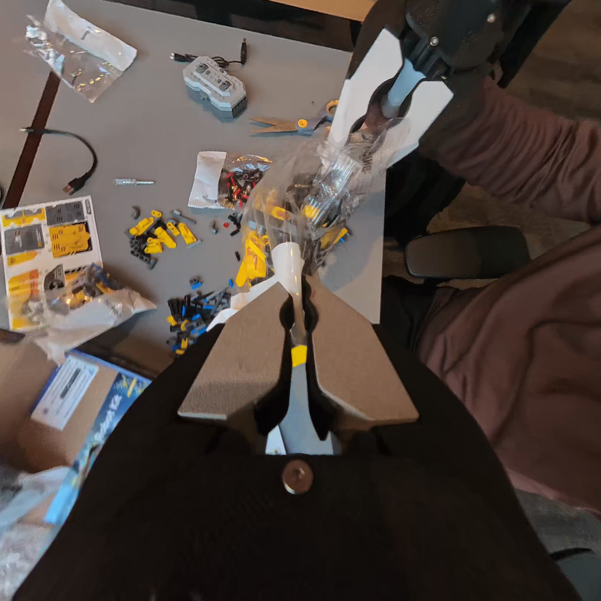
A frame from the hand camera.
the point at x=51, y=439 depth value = 13.1 in
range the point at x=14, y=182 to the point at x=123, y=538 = 23.0 in
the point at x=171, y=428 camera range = 2.4 in
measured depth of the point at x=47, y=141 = 16.1 in
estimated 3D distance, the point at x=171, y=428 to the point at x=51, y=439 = 16.9 in
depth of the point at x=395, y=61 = 6.9 in
